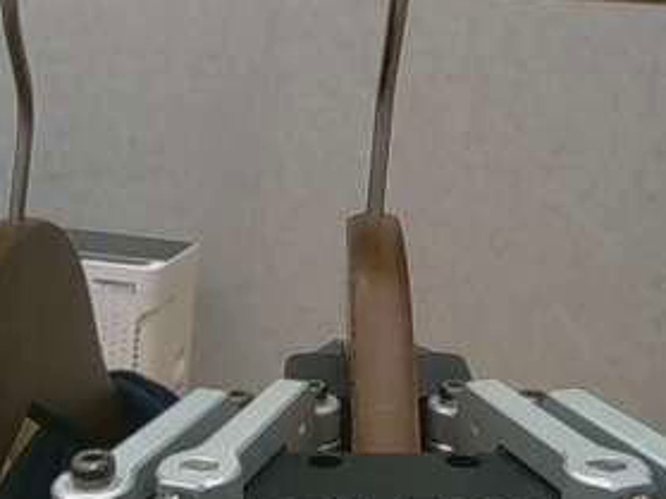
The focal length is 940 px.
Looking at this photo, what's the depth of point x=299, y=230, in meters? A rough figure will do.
It's about 1.53 m away.
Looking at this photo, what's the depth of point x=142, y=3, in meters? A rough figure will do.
It's about 1.48 m away.
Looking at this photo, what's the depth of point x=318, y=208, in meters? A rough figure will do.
It's about 1.51 m away.
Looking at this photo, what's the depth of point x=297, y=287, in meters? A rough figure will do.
It's about 1.54 m away.
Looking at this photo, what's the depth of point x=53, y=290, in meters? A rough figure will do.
It's about 0.24 m away.
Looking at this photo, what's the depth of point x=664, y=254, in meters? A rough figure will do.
It's about 1.47 m away.
